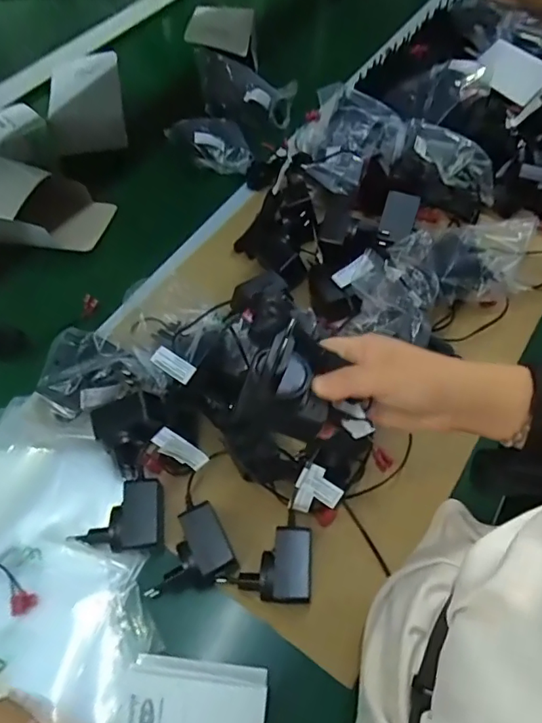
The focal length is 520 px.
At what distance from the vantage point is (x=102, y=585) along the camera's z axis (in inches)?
17.25

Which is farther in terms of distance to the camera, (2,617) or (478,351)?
(478,351)

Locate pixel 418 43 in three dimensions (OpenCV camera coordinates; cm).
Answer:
(23.0, -49.3, 80.0)

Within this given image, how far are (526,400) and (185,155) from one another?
611 mm

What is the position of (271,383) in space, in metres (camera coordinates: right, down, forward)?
(0.000, 0.014, 0.322)

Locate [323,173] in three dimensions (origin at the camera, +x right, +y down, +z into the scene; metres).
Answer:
(0.065, -0.236, 0.647)

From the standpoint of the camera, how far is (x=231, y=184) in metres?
0.776

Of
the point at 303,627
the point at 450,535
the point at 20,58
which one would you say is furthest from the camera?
the point at 20,58

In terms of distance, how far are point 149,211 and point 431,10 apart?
1.856 feet

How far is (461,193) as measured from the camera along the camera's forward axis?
64.8 cm

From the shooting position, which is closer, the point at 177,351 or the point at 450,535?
the point at 450,535

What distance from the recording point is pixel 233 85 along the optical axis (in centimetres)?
75.3

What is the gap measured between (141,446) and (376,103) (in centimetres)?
58.0

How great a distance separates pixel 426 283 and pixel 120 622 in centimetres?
44.6

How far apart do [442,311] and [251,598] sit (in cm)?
35.8

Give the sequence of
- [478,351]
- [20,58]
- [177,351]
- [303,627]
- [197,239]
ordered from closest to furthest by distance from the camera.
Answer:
[303,627] < [177,351] < [478,351] < [197,239] < [20,58]

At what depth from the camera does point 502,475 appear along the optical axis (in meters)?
0.380

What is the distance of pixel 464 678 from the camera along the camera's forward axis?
246 millimetres

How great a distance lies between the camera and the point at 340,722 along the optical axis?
0.397 metres

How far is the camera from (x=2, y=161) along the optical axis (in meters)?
0.640

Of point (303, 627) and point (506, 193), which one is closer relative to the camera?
point (303, 627)

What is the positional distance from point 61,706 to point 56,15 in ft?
3.849

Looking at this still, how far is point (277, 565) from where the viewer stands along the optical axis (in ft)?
1.372
